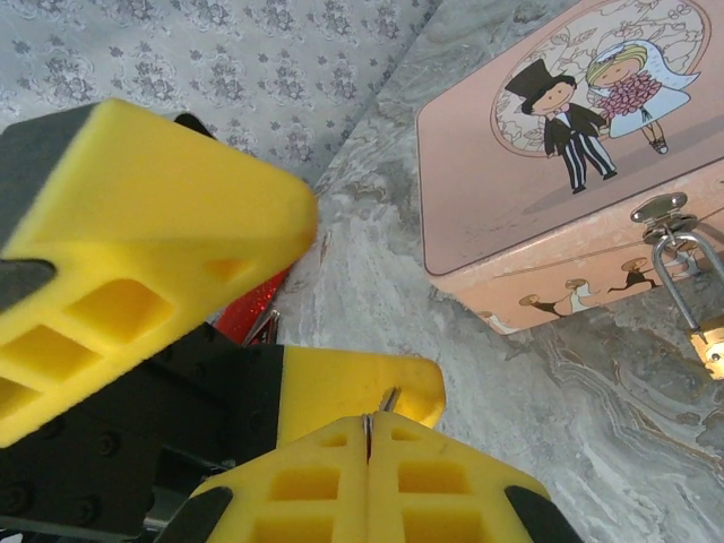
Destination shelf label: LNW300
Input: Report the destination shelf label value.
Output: The destination shelf label is LNW300.
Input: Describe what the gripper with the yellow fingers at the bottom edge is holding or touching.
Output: Its yellow fingertips are closed together on a small, thin metallic item.
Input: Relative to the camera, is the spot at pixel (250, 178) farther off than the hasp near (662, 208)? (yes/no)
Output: no
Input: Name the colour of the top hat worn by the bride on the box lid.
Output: The groom wears the hat, not the bride.
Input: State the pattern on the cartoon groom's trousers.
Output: Striped
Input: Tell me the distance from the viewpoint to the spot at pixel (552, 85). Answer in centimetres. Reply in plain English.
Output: Approximately 27.0 cm.
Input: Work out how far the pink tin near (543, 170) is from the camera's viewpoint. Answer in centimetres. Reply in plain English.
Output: 24.3 cm from the camera.
